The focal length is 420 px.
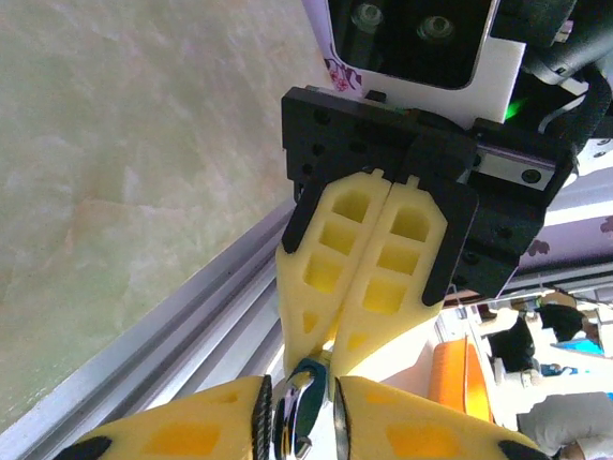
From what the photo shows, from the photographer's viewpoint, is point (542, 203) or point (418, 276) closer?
point (418, 276)

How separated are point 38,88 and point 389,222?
0.206 metres

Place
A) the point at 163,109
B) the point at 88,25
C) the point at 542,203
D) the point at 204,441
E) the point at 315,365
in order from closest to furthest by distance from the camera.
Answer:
the point at 204,441
the point at 315,365
the point at 542,203
the point at 88,25
the point at 163,109

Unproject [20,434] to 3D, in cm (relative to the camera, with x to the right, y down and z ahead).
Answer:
(-12.1, 8.7, 17.3)

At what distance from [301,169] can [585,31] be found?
0.411ft

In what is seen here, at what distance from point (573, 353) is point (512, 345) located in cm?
15.7

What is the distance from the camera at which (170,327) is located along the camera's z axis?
0.863ft

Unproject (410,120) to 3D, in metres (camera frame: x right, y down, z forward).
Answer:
(0.035, -0.037, 0.144)

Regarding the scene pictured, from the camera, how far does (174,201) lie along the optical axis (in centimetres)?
29.1

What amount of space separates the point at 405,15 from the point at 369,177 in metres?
0.047

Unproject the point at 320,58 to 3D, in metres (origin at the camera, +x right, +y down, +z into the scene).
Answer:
(0.023, -0.269, 0.665)

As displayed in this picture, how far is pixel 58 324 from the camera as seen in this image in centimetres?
19.8

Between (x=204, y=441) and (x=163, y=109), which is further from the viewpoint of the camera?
(x=163, y=109)

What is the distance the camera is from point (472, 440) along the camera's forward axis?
0.208 ft

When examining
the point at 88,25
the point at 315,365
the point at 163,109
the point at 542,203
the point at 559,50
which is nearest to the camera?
the point at 315,365

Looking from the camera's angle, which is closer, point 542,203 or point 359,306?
point 359,306

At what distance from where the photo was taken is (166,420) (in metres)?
0.069

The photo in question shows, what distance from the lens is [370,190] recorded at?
0.132 metres

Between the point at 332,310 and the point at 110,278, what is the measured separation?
16.1 cm

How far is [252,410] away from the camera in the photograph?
0.076m

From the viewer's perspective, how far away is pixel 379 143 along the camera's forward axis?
0.488 feet

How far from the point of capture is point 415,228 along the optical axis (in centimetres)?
13.0

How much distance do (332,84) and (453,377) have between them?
1.659 ft
